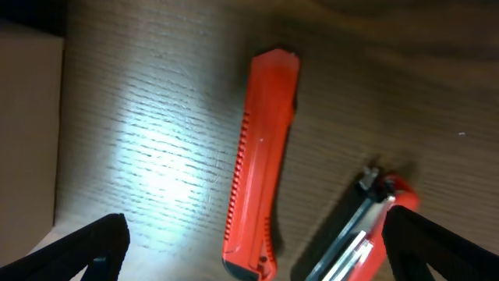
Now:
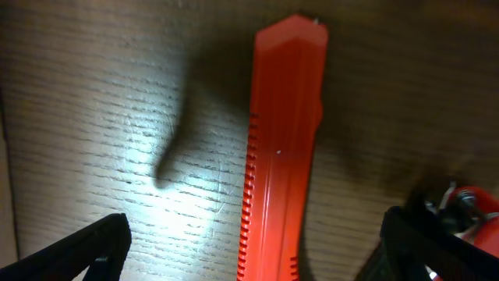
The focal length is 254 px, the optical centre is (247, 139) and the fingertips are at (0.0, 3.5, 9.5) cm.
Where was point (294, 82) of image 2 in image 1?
[275, 93]
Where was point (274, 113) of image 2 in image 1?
[260, 113]
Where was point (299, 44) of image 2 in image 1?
[280, 67]
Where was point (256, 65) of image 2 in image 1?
[251, 80]
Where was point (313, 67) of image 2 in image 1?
[287, 84]
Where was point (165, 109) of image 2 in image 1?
[183, 104]
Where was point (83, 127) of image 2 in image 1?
[120, 112]
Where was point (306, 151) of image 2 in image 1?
[281, 141]
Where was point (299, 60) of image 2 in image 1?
[279, 79]
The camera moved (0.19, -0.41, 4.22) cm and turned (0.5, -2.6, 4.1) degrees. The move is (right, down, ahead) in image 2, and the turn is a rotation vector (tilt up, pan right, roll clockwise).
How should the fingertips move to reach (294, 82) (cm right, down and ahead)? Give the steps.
In image 1: (275, 93)
Lens distortion: small
Corrected for the turn = (275, 93) rotated by (-0.5, 2.6, -4.1) degrees = (283, 93)
Disparity in x = 283 - 294 = -11 px
Pixels from centre = 283 - 247 = 36 px
Depth = (focal length * move right - pixels from centre * move ahead) / disparity = (254 * 0.19 - 36 * 4.22) / (-11) = (48.26 - 151.92) / (-11) = -103.66 / (-11) = 9.4 cm
Right of the camera = (x - centre x) * depth / focal length = (294 - 247) * 9.4 / 254 = 1.7 cm
Down from the camera = (y - centre y) * depth / focal length = (82 - 139) * 9.4 / 254 = -2.1 cm
From the fingertips = (right, down, depth) - fingertips = (1.7, -2.1, 9.4) - (0.0, 3.5, 9.5) = (1.7, -5.6, -0.1) cm
Is that point where the fingertips would close? no
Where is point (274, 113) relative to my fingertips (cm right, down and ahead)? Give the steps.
In image 1: (260, 113)
Lens distortion: small
Corrected for the turn = (260, 113) rotated by (-0.5, 2.6, -4.1) degrees = (270, 114)
Disparity in x = 270 - 274 = -4 px, too small to triangulate
Depth by eye ~ 9.0 cm
Right of the camera = (x - centre x) * depth / focal length = (274 - 247) * 9.0 / 254 = 1.0 cm
Down from the camera = (y - centre y) * depth / focal length = (113 - 139) * 9.0 / 254 = -0.9 cm
From the fingertips = (right, down, depth) - fingertips = (1.0, -0.9, 9.0) - (0.0, 3.5, 9.5) = (1.0, -4.4, -0.5) cm
Is that point where the fingertips would close? no
